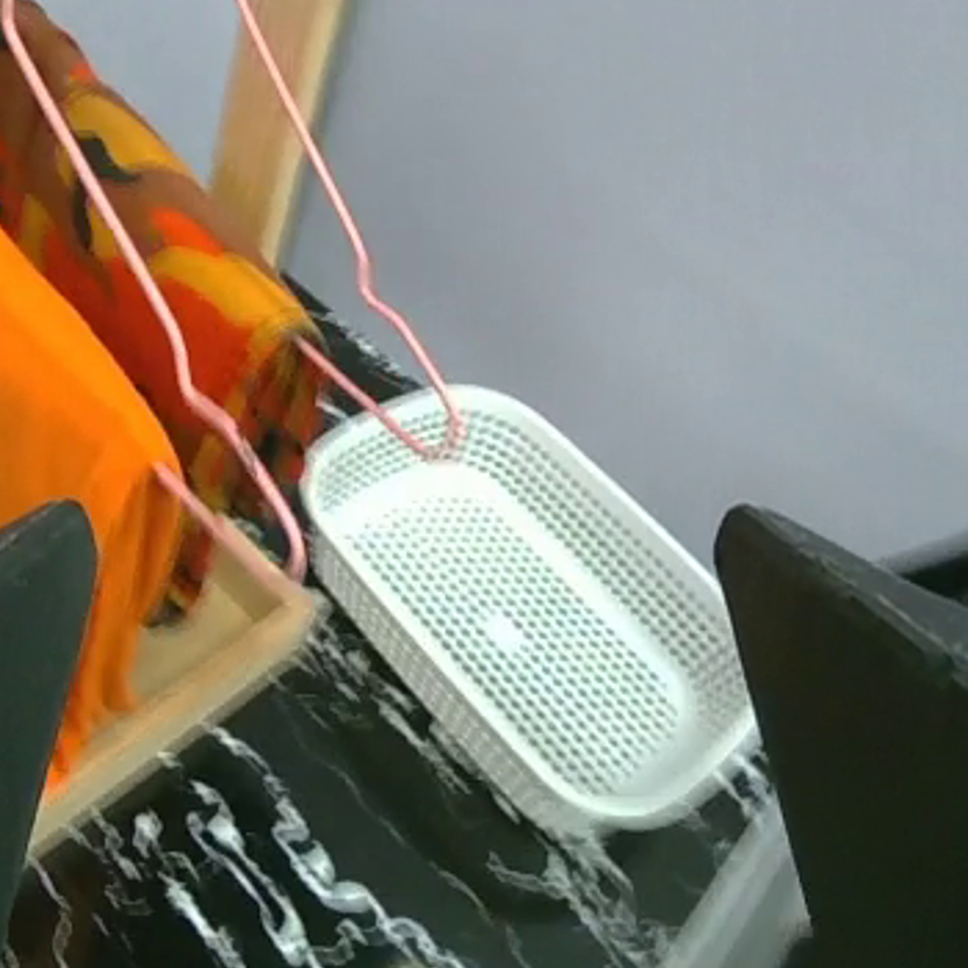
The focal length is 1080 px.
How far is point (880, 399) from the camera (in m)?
0.782
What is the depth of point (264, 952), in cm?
62.3
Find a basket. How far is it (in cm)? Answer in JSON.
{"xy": [554, 631], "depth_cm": 84.4}
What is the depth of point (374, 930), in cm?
65.0
